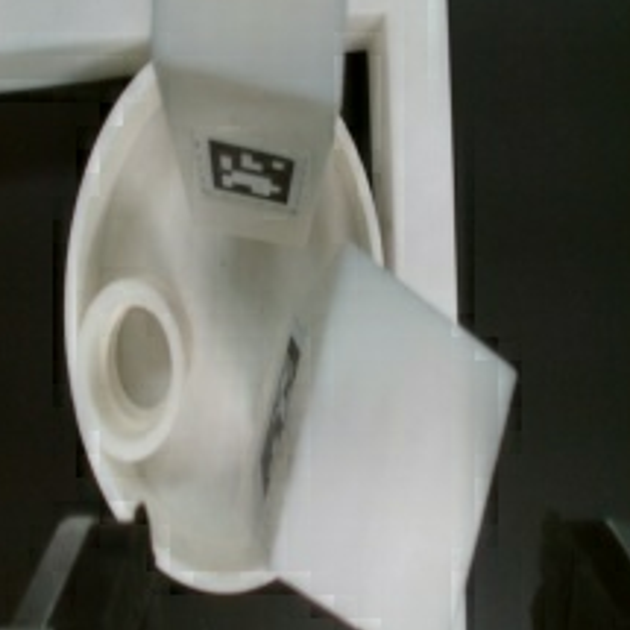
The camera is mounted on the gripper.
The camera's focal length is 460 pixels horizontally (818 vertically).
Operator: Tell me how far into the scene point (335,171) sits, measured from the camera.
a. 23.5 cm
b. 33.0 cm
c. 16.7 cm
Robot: c. 16.7 cm
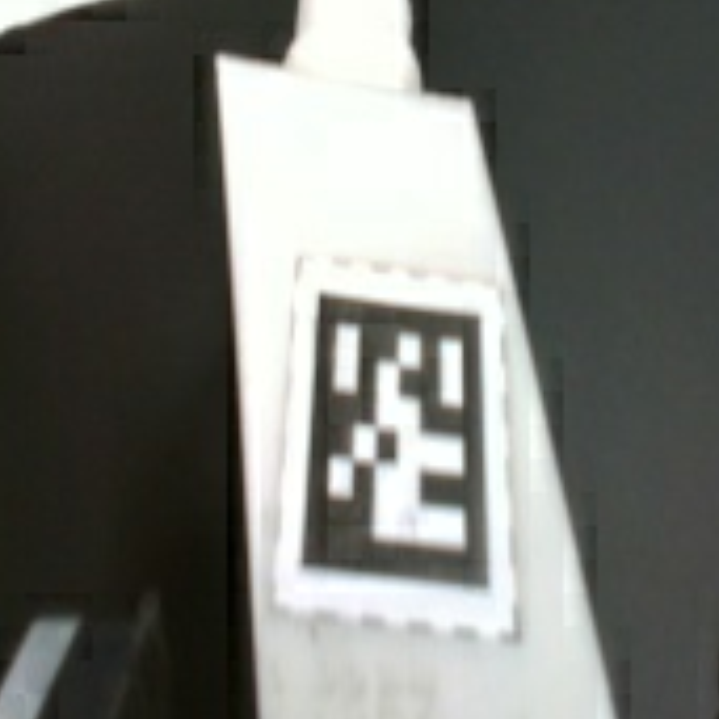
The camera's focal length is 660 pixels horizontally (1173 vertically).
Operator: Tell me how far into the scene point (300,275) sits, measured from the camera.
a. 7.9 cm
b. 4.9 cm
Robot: a. 7.9 cm
